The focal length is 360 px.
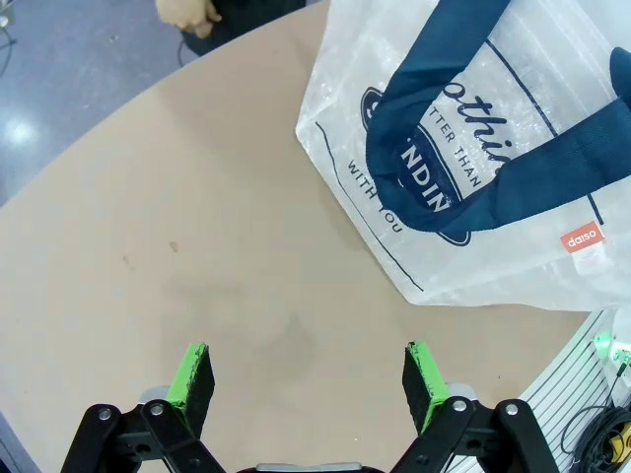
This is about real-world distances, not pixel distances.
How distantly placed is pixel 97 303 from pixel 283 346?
0.715 ft

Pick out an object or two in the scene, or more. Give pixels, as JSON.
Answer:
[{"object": "bag", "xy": [473, 148]}]

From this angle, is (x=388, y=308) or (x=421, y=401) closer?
(x=421, y=401)

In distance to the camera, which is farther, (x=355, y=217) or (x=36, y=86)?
(x=36, y=86)

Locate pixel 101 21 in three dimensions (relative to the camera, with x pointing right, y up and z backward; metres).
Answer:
(-0.937, 0.965, -1.151)

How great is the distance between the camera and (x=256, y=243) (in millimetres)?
377

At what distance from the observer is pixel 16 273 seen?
13.27 inches

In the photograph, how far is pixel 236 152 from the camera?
38.4 cm

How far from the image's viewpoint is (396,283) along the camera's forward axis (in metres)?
0.383

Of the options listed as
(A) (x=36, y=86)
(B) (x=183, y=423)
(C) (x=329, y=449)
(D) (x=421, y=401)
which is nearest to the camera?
(B) (x=183, y=423)

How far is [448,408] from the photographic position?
0.093 m

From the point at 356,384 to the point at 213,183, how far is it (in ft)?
0.891

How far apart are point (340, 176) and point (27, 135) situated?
1.454 metres

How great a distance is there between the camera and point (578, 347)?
1.358ft

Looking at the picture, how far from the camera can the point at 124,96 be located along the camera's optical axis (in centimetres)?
115.2

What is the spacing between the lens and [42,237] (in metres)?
0.347

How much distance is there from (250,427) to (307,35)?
475mm

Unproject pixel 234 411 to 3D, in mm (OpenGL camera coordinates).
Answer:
(-89, -186, -356)
